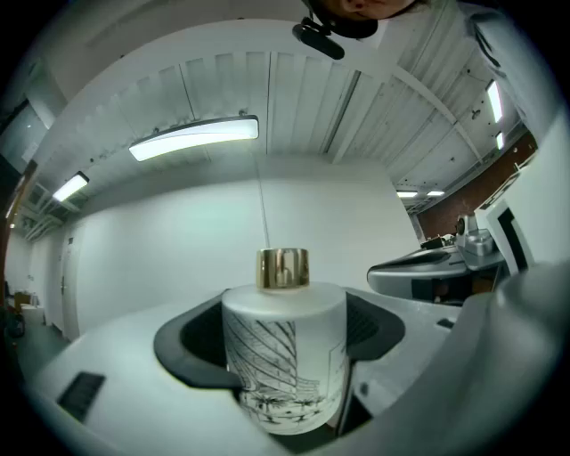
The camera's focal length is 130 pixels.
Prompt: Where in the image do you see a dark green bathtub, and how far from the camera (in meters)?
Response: dark green bathtub not visible

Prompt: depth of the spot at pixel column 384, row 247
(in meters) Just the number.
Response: 1.30

